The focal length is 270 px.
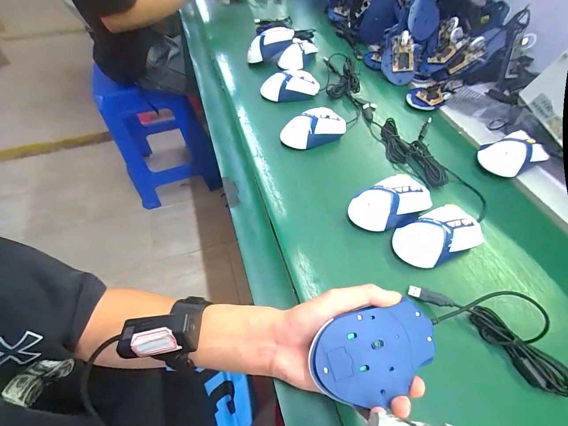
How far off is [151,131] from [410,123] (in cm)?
154.5

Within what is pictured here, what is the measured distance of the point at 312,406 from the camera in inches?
10.93

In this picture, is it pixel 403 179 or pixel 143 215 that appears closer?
pixel 403 179

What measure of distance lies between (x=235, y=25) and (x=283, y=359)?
40.66 inches

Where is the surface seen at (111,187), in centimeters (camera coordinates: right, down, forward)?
(-99.1, -14.8, 153.7)

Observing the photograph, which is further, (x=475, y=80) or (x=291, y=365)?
(x=475, y=80)

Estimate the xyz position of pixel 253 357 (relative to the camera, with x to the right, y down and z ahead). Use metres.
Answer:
(-0.029, 0.137, 0.253)

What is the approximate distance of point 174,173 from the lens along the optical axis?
53.09 inches

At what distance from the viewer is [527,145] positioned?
45.3 cm

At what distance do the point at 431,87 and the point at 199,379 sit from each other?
754 mm

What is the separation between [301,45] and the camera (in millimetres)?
679

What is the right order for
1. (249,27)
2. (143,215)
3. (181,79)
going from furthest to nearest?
(143,215)
(181,79)
(249,27)

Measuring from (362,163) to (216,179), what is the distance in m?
1.178

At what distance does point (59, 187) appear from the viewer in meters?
1.633

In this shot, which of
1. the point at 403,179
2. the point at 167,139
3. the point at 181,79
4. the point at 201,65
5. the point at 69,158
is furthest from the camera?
the point at 69,158

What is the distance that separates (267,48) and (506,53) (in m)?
0.564

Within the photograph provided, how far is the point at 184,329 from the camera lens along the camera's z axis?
0.226m

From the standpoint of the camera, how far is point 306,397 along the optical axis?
0.279 m

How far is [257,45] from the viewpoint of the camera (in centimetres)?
66.2

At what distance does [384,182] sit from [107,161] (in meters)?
1.742

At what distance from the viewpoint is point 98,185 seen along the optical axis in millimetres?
1566

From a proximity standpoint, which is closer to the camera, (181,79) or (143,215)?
(181,79)

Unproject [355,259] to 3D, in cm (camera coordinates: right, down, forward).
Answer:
(10.6, 6.9, 39.5)
